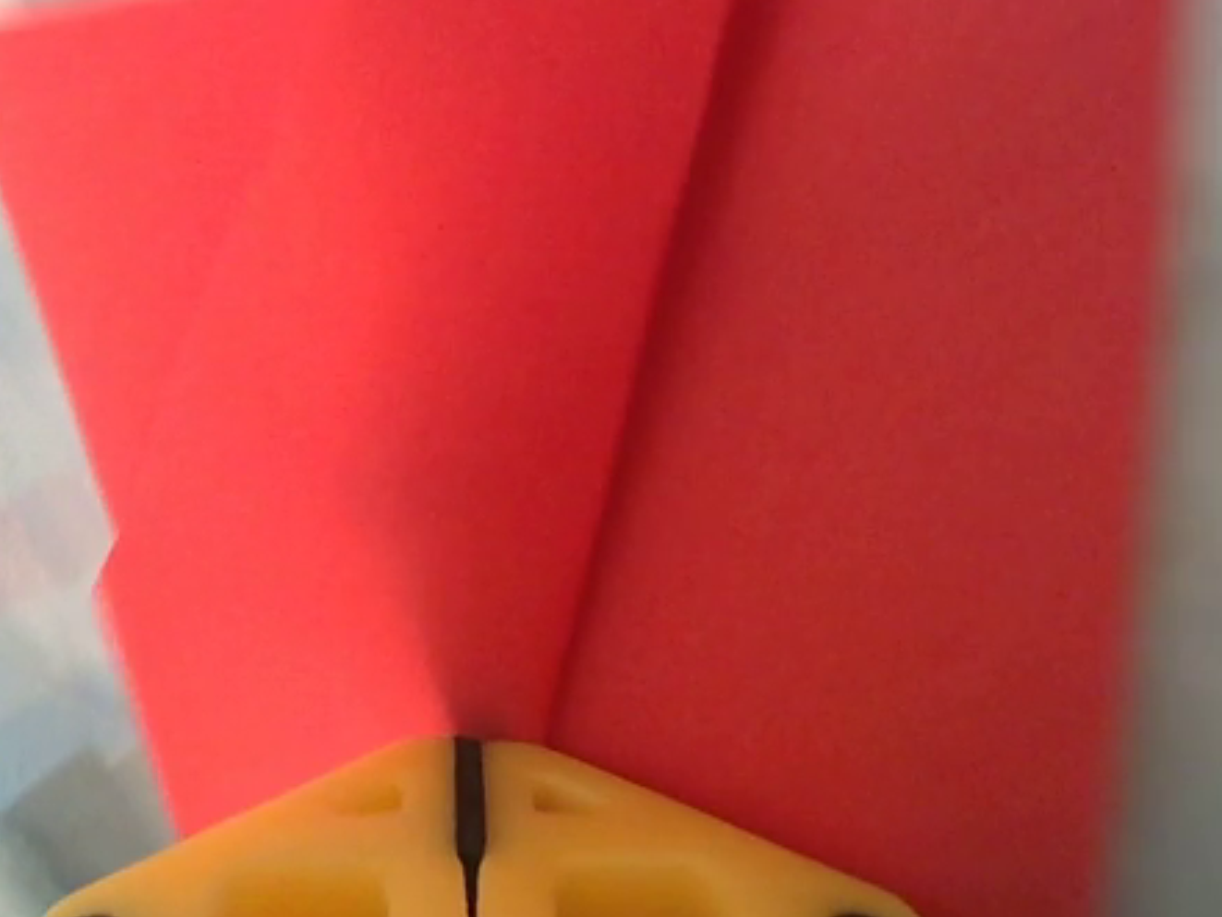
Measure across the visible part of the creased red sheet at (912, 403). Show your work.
Real size ≈ 2.8 cm
Edge pixels: (641, 375), (1146, 427)
Apparent size = √((1146 − 641)² + (427 − 375)²) = 508 px
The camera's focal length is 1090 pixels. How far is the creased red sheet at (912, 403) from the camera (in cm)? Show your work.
Distance = focal length × real size ÷ apparent size = 1090 × 2.8 ÷ 508 = 6.0 cm
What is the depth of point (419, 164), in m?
0.07
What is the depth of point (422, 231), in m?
0.07
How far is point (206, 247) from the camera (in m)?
0.09
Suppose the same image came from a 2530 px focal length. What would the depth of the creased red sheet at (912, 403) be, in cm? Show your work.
Distance = focal length × real size ÷ apparent size = 2530 × 2.8 ÷ 508 = 13.9 cm
